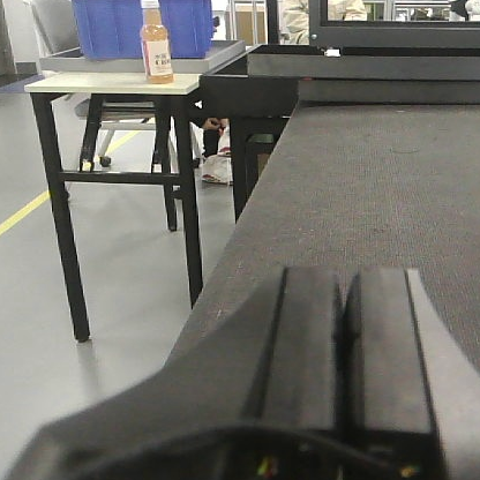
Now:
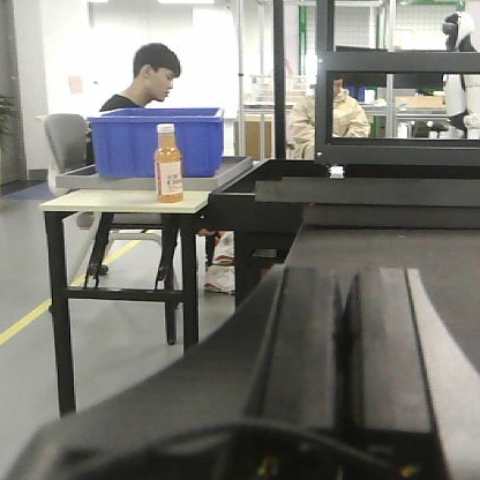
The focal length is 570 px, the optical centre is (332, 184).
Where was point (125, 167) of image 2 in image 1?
[111, 48]
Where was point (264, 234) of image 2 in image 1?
[260, 119]
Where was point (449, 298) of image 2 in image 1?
[450, 164]
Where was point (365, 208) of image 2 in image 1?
[363, 82]
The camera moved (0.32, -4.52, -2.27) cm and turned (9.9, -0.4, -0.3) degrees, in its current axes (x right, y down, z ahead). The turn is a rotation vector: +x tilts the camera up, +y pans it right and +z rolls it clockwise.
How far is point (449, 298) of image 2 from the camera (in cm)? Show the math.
In image 1: (450, 164)
Lens distortion: small
Corrected for the turn = (450, 164) rotated by (-9.9, 0.4, 0.3) degrees = (455, 264)
Parallax in y = 264 - 298 = -34 px
Pixels from centre = 264 - 184 = 80 px
Depth = (focal length * move down - pixels from centre * move ahead) / parallax = (570 * (-4.52) - 80 * (-2.27)) / (-34) = (-2576.4 - (-181.6)) / (-34) = -2394.8 / (-34) = 70.4 cm
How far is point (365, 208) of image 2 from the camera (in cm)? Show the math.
In image 1: (363, 82)
Lens distortion: small
Corrected for the turn = (363, 82) rotated by (-9.9, 0.4, 0.3) degrees = (367, 182)
Parallax in y = 182 - 208 = -26 px
Pixels from centre = 182 - 184 = -2 px
Depth = (focal length * move down - pixels from centre * move ahead) / parallax = (570 * (-4.52) - (-2) * (-2.27)) / (-26) = (-2576.4 - 4.54) / (-26) = -2580.94 / (-26) = 99.3 cm
